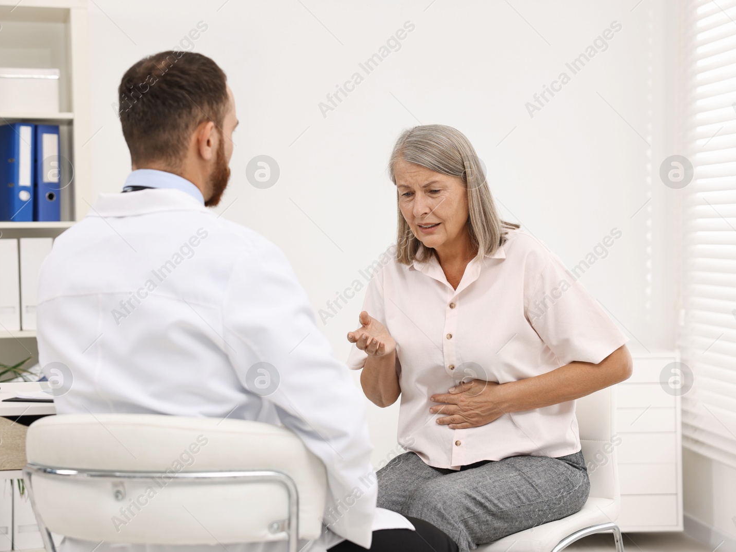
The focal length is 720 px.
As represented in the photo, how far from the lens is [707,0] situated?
313 cm

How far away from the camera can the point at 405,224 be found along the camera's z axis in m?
2.03

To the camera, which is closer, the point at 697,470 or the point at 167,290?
the point at 167,290

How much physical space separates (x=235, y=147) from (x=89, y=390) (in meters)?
2.14

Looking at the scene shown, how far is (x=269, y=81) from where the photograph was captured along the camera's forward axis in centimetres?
317

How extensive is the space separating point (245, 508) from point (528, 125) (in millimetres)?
2702

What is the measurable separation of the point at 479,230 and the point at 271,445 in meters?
1.00

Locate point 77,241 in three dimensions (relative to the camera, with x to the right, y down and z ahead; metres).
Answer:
(-0.48, -0.06, 1.19)

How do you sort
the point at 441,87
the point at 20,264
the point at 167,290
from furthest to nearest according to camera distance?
the point at 441,87 > the point at 20,264 > the point at 167,290

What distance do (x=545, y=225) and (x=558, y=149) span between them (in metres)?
0.36

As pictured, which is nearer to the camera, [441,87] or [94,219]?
[94,219]

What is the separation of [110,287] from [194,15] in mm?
2297

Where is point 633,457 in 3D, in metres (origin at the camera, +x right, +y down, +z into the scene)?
(1.13, 0.77, 3.05)

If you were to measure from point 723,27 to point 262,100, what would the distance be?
6.52ft

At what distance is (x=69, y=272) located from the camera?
1.17 m

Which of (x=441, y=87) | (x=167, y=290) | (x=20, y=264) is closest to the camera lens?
(x=167, y=290)

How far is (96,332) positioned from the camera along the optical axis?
114 cm

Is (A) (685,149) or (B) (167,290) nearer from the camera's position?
(B) (167,290)

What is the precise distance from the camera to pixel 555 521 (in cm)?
169

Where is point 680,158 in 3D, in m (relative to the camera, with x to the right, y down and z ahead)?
(1.46, -0.55, 3.36)

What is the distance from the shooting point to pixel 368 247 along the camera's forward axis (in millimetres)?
3279

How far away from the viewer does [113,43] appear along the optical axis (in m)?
3.03

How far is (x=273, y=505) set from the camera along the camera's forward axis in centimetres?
107
